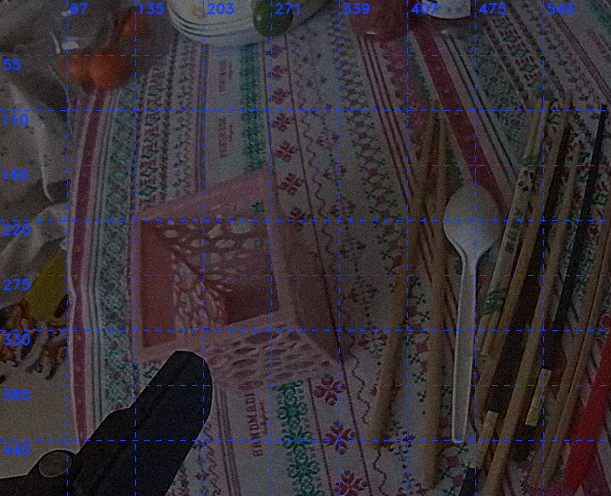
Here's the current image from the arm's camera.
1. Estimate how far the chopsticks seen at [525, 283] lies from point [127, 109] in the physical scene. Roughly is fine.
37 centimetres
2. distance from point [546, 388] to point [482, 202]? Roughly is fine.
12 centimetres
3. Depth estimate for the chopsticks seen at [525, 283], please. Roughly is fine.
27 centimetres
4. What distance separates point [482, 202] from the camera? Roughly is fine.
29 centimetres
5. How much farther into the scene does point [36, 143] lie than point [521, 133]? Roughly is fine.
23 centimetres
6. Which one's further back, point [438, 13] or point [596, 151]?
point [438, 13]
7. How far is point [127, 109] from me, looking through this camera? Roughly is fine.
43 centimetres
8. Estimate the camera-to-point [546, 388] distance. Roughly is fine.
24 centimetres
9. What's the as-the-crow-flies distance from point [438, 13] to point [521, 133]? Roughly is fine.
12 centimetres
